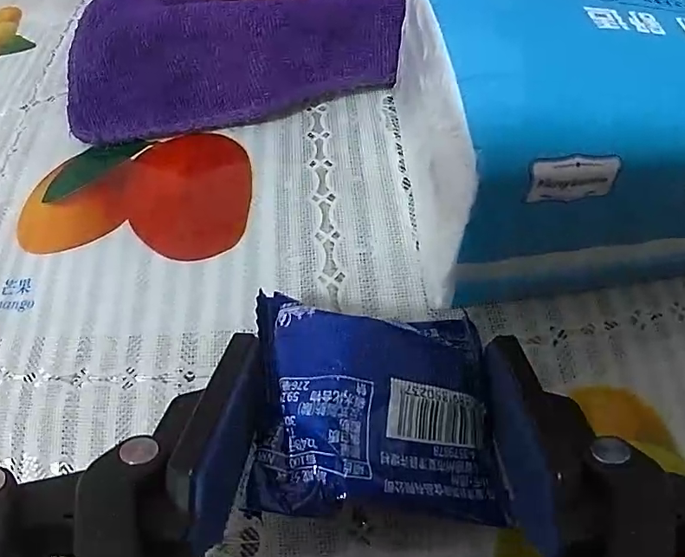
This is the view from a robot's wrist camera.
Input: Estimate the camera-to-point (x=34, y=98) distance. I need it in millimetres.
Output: 191 mm
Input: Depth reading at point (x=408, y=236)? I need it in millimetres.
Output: 148 mm
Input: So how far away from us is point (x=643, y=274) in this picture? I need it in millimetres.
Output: 128 mm
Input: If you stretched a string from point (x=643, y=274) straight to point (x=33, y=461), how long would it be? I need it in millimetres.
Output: 168 mm
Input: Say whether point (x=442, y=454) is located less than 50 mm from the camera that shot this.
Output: No
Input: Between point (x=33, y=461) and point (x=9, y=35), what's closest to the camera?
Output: Point (x=33, y=461)
